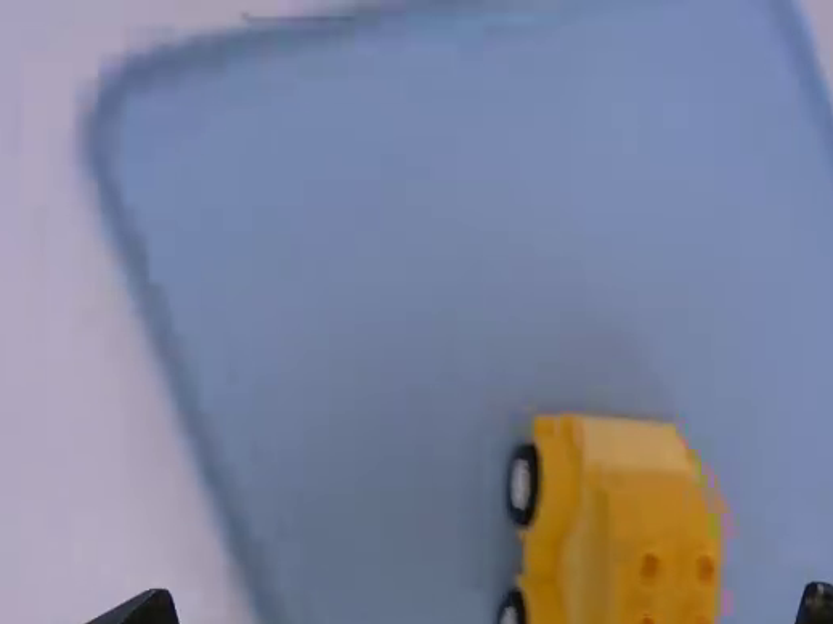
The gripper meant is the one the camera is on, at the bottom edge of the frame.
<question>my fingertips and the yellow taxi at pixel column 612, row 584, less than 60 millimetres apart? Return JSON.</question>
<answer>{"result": false}</answer>
